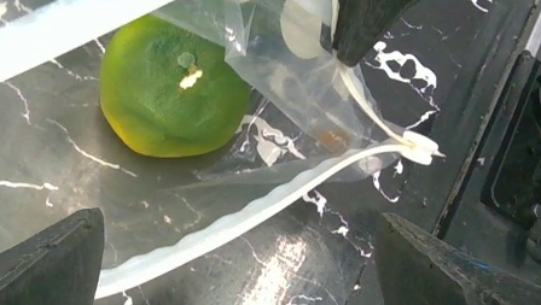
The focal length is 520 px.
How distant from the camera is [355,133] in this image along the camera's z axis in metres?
0.229

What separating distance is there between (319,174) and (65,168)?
0.420 ft

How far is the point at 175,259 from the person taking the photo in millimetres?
194

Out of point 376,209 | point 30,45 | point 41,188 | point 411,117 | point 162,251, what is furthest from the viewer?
point 411,117

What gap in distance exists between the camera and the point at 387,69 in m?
0.342

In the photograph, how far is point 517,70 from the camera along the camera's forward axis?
14.83 inches

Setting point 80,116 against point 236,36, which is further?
point 80,116

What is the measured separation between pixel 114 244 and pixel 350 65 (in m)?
0.142

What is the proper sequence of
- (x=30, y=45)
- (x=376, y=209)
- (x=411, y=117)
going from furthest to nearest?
(x=411, y=117)
(x=376, y=209)
(x=30, y=45)

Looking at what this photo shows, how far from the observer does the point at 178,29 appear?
0.240 metres

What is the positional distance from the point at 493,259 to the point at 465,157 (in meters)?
0.066

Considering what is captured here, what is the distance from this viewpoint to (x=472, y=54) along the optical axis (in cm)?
37.2

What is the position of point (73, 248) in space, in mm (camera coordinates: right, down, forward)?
(-47, 23, 122)

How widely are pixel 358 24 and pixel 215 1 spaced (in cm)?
4.8

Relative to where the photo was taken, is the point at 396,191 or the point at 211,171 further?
the point at 396,191

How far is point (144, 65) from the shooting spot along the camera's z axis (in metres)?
0.231

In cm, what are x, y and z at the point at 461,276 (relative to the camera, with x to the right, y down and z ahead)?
(3.5, 2.3, 9.7)

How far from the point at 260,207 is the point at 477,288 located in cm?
12.7

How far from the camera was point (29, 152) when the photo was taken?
0.253m

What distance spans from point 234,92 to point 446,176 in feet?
0.513

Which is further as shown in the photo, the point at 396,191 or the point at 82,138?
the point at 396,191

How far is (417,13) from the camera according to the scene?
0.369 m

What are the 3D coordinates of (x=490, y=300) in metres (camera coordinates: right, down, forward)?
(0.036, 0.024, 0.085)
